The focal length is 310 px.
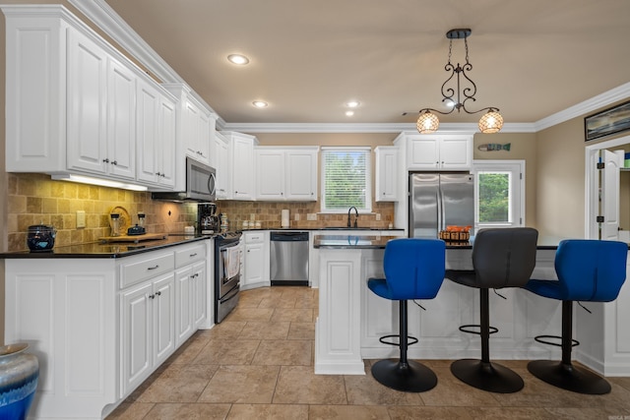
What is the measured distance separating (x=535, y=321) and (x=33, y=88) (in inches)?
152

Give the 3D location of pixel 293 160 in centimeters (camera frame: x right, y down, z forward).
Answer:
(-36, -84, 535)

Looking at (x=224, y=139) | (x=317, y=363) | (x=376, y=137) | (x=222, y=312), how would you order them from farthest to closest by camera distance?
1. (x=376, y=137)
2. (x=224, y=139)
3. (x=222, y=312)
4. (x=317, y=363)

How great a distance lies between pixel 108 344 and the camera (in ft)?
5.88

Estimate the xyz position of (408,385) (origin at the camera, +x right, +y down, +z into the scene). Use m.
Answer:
(0.64, 1.20, 2.14)

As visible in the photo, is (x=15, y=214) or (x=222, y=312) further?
(x=222, y=312)

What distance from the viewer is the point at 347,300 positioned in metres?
2.33

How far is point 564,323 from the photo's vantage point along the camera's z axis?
225 centimetres

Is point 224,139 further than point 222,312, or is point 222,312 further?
point 224,139

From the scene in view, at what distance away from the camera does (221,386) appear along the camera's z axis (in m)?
2.17

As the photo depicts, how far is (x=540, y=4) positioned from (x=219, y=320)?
396 centimetres

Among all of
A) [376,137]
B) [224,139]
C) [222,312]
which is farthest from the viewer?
[376,137]

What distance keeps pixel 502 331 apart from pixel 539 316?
0.32 m

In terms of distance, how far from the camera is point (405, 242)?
79.7 inches

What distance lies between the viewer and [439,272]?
2037 mm

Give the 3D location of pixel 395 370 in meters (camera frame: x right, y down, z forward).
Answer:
(0.59, 1.17, 2.28)

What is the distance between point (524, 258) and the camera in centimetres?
204

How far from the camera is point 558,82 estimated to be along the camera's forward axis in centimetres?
371

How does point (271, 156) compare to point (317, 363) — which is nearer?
point (317, 363)

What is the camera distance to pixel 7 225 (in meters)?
1.80

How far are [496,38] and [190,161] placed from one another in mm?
3152

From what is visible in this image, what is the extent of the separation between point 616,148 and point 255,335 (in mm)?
5688

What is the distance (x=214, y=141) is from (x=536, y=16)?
11.6 feet
